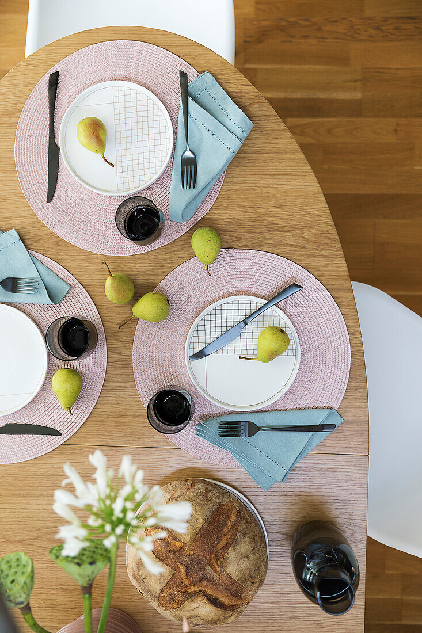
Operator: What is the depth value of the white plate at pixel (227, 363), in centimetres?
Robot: 104.8
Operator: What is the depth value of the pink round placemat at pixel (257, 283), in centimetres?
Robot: 105.6
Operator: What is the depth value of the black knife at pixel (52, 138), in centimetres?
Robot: 107.1
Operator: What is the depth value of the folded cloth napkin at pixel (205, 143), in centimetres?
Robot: 105.6
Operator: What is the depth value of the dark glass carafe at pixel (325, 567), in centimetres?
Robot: 95.6
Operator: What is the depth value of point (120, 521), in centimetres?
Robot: 73.4
